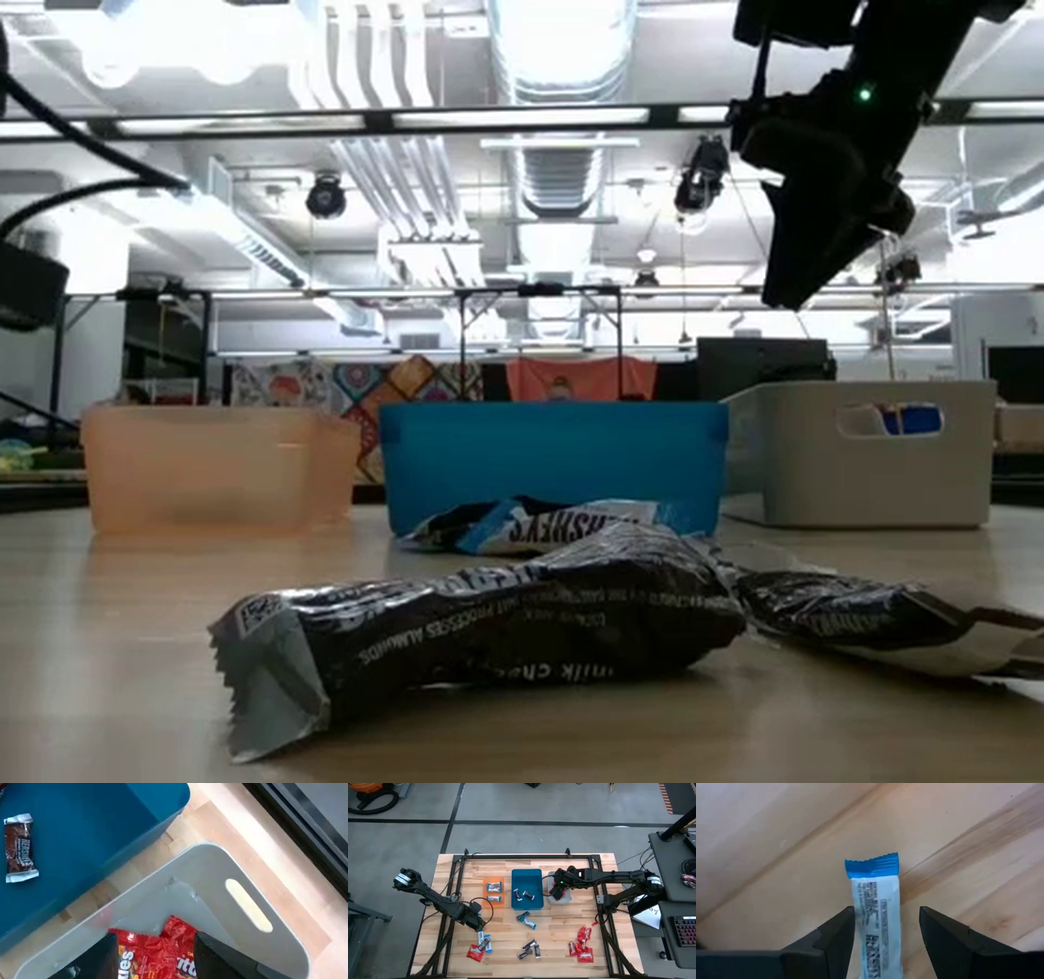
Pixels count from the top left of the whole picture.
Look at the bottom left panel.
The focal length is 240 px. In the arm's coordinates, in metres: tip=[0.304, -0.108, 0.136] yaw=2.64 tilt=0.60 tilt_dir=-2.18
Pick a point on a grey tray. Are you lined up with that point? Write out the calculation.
Grey tray: at (251, 920)
Spot straight below the gripper: (140, 953)
Offset right in the image ≈ 0.098 m
Offset up in the image ≈ 0.029 m
Image right, in the arm's axes = (cos(yaw), sin(yaw)) = (cos(2.64), sin(2.64)) = (-0.877, 0.481)
Image up, in the arm's axes = (-sin(yaw), cos(yaw)) = (-0.481, -0.877)
Move = offset right * image right + offset up * image up = 0.098 * (-0.877, 0.481) + 0.029 * (-0.481, -0.877) = (-0.100, 0.022) m
Target = tip + move = (0.304, -0.108) + (-0.100, 0.022) = (0.204, -0.086) m
Distance to move = sqrt((-0.100)^2 + 0.022^2) = 0.102 m
Lined up (within 0.02 m)? 0.102 >= 0.02, so no
